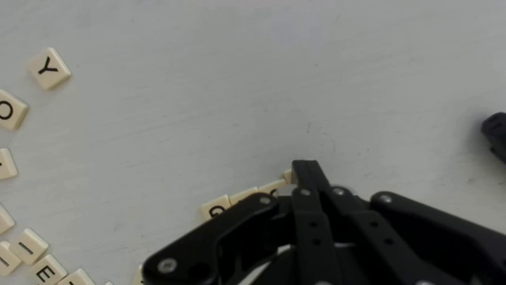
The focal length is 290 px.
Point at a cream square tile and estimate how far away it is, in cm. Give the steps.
Position in the image: (48, 68)
Edges: (36, 78), (62, 60)
Apparent span = sqrt((62 - 36)**2 + (78 - 60)**2) = 32 px
Physical span ~ 2.0 cm
Distance from the camera = focal length * physical span / apparent span = 290 * 2.0 / 32 = 18.1 cm
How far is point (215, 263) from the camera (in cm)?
8.9
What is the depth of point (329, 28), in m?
0.168
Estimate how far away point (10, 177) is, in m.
0.188
